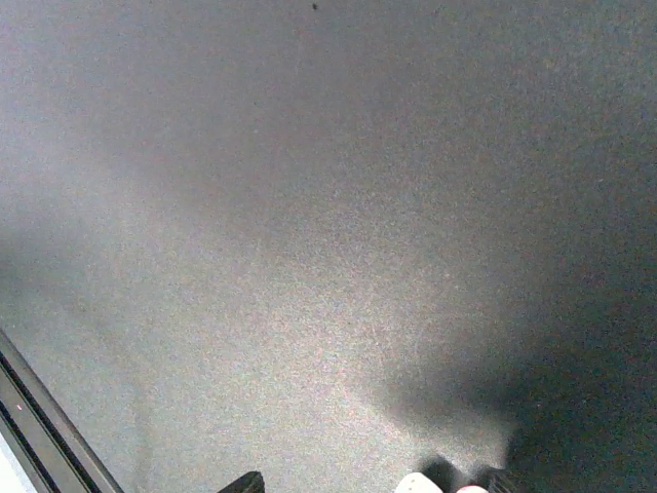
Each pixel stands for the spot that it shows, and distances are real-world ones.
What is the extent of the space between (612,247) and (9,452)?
1.134ft

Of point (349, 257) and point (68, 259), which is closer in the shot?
point (349, 257)

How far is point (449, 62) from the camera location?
0.116 meters

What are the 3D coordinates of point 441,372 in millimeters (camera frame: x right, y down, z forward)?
(31, 34, 119)

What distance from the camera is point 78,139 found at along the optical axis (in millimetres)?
231

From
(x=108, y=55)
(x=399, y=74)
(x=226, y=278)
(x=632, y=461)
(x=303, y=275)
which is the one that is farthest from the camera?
(x=108, y=55)

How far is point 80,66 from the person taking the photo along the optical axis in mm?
228

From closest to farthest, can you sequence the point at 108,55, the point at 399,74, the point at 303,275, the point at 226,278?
the point at 399,74 → the point at 303,275 → the point at 226,278 → the point at 108,55

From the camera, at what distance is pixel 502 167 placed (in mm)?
108

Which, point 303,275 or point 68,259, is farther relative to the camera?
point 68,259

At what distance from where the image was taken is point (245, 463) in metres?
0.167

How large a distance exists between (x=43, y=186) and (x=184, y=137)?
0.123 m

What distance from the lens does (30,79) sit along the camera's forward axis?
0.855 ft

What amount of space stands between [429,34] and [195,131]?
0.099 m

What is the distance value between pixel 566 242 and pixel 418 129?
0.161ft

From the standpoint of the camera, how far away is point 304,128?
0.146m

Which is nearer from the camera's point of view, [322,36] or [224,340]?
[322,36]

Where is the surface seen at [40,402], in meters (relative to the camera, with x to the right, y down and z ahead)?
(-0.162, 0.088, 0.263)

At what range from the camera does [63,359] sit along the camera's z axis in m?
0.249

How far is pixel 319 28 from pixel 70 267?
7.19 inches

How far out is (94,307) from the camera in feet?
0.745

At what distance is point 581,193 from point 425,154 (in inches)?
1.62

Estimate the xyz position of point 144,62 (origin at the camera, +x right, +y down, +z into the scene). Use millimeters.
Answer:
(-78, -79, 197)
